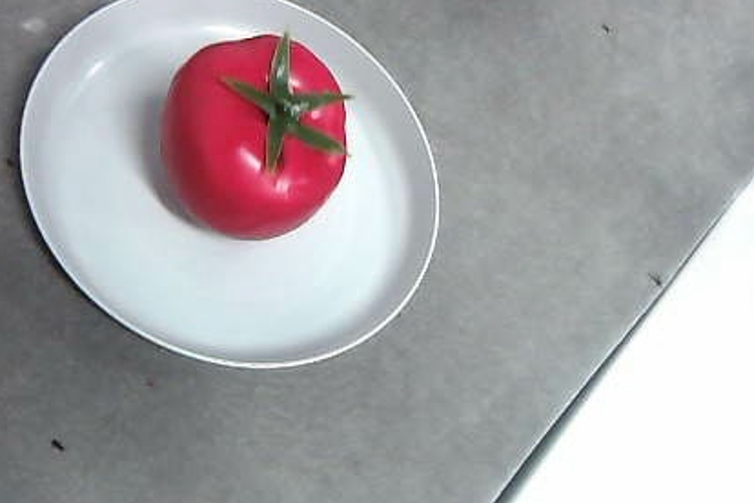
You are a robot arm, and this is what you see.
1. If x were measured leftward from the right edge, which of the tomato at x=254, y=135 and the image centre would have the higher x, the object or the centre? Format: JSON
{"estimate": "the object"}
2. If the tomato at x=254, y=135 were knocked straight sideways toward the farther of the photo's left and right edges, which edge would it head for, right or left? Format: JSON
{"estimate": "right"}
